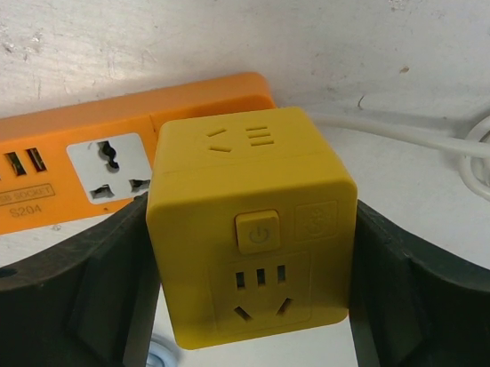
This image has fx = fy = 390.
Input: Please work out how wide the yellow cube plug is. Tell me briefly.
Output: My estimate is 57 millimetres.
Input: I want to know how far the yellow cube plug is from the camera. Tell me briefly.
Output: That's 103 millimetres.
